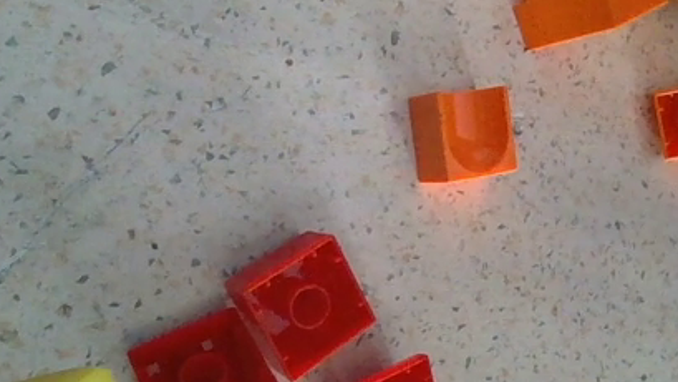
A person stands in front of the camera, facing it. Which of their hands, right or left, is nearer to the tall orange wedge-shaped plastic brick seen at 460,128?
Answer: Left.
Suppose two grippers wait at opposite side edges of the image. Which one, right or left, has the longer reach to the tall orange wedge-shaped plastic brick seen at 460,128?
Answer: Left.
